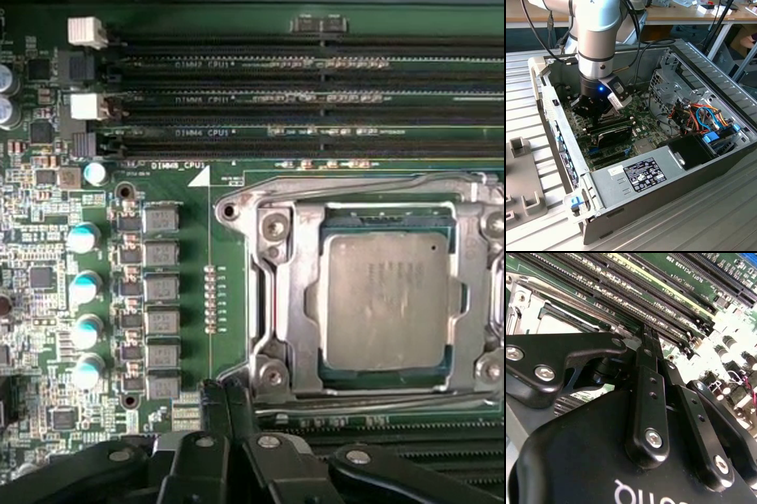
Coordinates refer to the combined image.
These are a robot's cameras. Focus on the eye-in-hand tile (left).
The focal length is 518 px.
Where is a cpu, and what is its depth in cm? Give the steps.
Pixel: (388, 298)
Edges: (382, 232), (382, 370)
Apparent size = 370 - 232 = 138 px
Physical size ≈ 4.3 cm
Distance = focal length · physical size / apparent size = 518 · 4.3 / 138 = 16.1 cm
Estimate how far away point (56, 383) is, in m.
0.165
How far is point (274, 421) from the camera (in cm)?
16.4
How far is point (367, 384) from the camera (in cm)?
16.7
